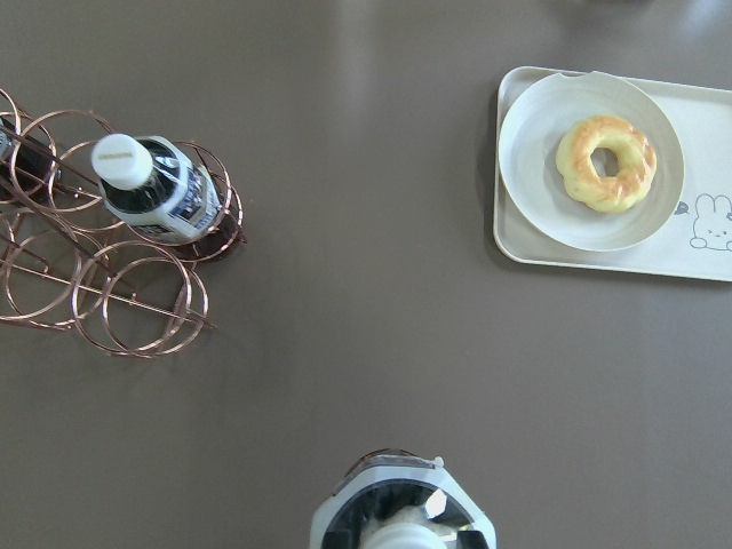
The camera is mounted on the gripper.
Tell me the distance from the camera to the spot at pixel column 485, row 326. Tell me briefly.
Close to 53.0 cm.

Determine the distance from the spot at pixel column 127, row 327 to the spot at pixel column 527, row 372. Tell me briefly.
That's roughly 38.7 cm.

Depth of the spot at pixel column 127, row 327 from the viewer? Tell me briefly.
It's about 49.9 cm away.

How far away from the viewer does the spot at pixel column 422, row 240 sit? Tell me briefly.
Roughly 54.1 cm from the viewpoint.

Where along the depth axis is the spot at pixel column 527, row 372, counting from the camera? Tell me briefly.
About 52.5 cm.

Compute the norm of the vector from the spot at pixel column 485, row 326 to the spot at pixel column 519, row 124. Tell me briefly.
Somewhere around 21.6 cm.

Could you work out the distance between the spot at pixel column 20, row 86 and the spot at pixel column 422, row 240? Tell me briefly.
They're about 43.5 cm apart.

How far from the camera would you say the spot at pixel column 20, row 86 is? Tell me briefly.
It's roughly 53.3 cm from the lens.

